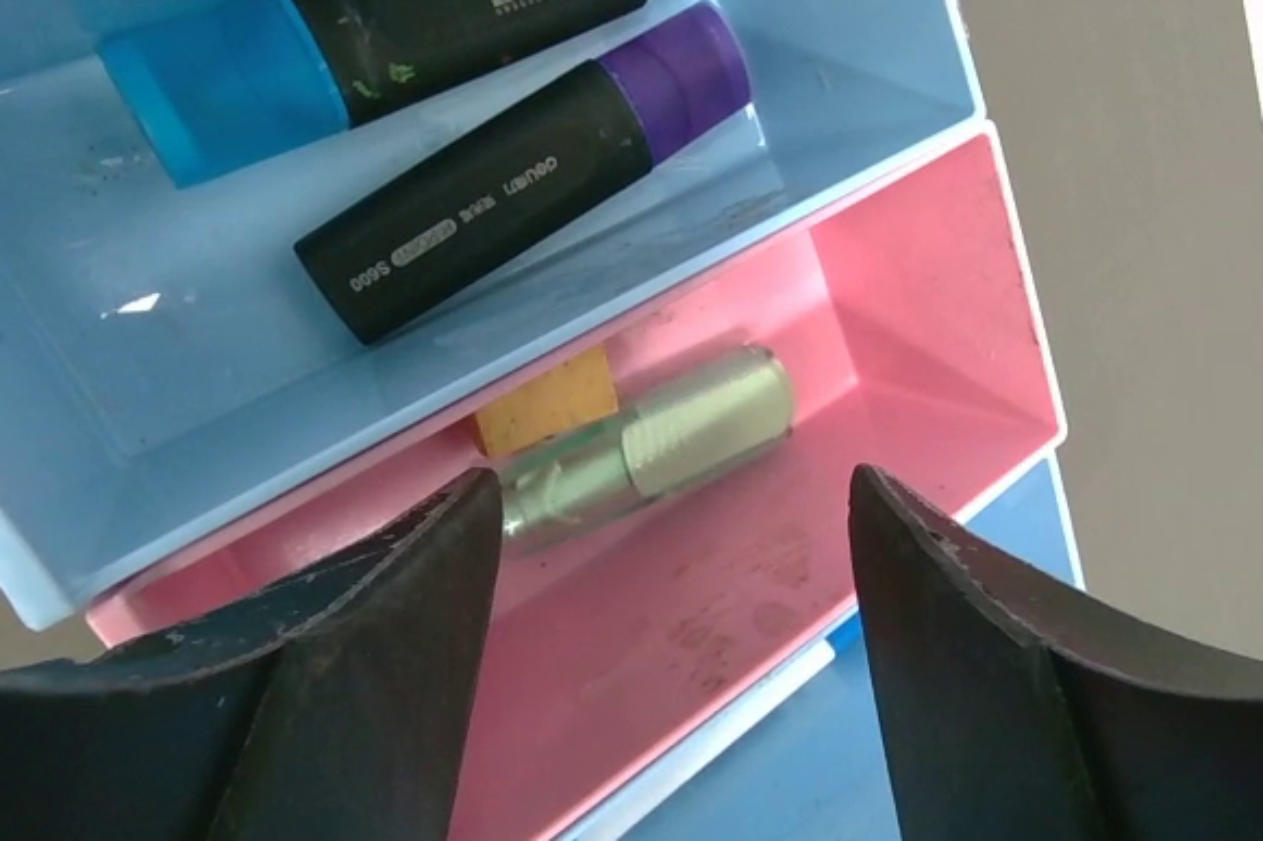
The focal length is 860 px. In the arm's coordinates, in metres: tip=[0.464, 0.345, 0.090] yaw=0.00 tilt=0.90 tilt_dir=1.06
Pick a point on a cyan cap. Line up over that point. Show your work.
Cyan cap: at (229, 90)
Going straight down, the gripper lands at: (553, 433)
Gap right in the picture ~ -0.063 m
Gap up in the picture ~ 0.068 m
Picture right, in the arm's axes = (cos(yaw), sin(yaw)) = (cos(0.00), sin(0.00)) = (1.000, 0.000)
Picture up, in the arm's axes = (-sin(yaw), cos(yaw)) = (0.000, 1.000)
Move = gap right * picture right + gap up * picture up = -0.063 * (1.000, 0.000) + 0.068 * (0.000, 1.000) = (-0.063, 0.068) m
Goal = tip + move = (0.464, 0.345) + (-0.063, 0.068) = (0.401, 0.413) m
Distance to move = sqrt((-0.063)**2 + 0.068**2) = 0.093 m
Lined up already (within 0.02 m)? 0.093 >= 0.02, so no
